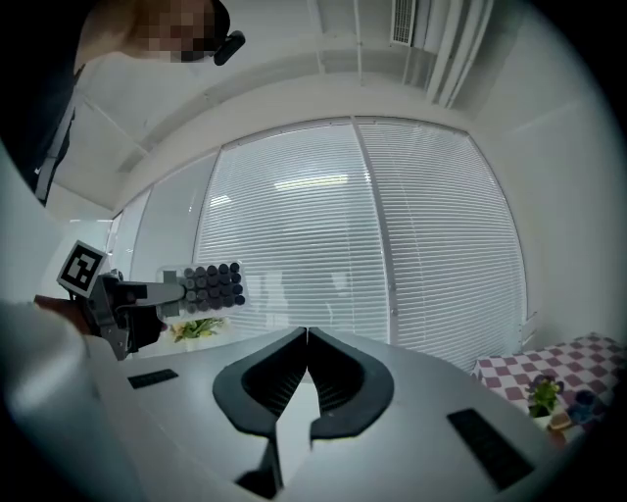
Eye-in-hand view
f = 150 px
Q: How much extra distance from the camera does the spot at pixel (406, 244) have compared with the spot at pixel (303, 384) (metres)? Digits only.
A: 0.170
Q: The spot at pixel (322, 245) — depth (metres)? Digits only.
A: 0.683
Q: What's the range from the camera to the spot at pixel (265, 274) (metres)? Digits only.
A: 0.690
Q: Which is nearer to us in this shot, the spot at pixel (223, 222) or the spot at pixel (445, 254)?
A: spot at pixel (445, 254)
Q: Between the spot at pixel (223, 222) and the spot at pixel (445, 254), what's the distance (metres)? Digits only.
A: 1.213
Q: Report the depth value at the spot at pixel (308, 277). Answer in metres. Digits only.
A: 0.660
